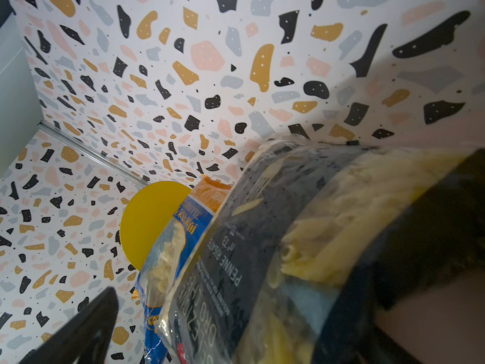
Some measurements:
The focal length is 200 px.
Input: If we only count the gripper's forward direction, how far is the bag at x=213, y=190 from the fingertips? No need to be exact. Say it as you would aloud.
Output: two hundred thirty-one millimetres
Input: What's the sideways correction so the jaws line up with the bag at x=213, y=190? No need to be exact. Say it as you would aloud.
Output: four millimetres left
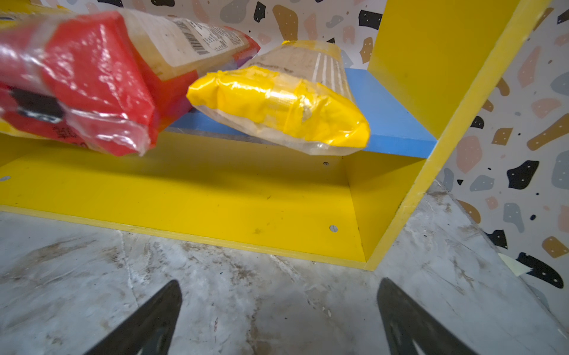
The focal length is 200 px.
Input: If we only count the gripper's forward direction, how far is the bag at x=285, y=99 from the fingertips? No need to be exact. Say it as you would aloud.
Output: thirty-five millimetres
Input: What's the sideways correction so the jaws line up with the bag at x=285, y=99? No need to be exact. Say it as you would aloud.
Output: four millimetres right
